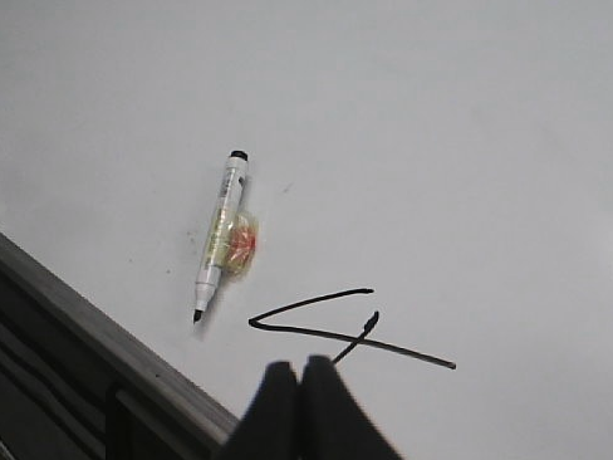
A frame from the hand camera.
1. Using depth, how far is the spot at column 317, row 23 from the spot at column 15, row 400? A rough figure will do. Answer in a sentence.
A straight line from the spot at column 317, row 23 to the spot at column 15, row 400 would be 586 mm long.
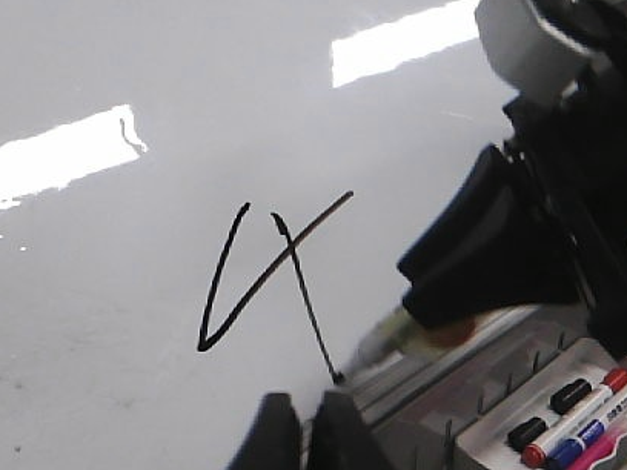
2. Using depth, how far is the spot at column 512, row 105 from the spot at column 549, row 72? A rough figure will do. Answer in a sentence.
A straight line from the spot at column 512, row 105 to the spot at column 549, row 72 would be 62 mm long.
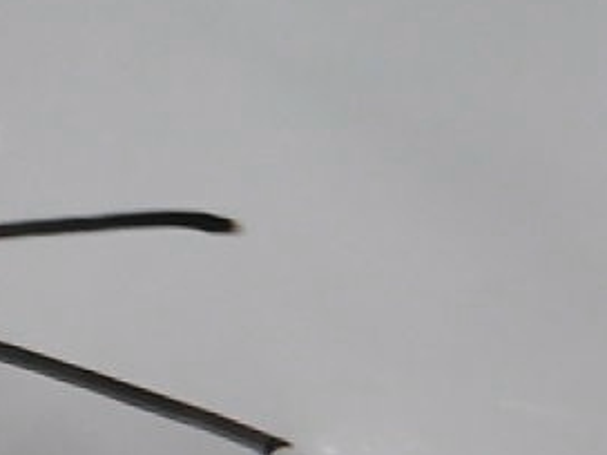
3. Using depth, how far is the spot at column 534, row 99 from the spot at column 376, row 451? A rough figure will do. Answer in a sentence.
A straight line from the spot at column 534, row 99 to the spot at column 376, row 451 would be 67 mm long.
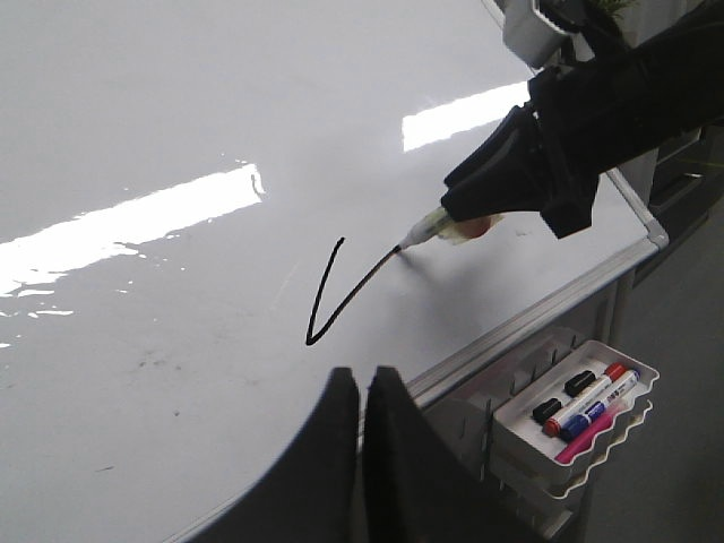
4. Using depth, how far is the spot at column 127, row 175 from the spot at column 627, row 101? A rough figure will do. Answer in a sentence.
A straight line from the spot at column 127, row 175 to the spot at column 627, row 101 would be 295 mm long.
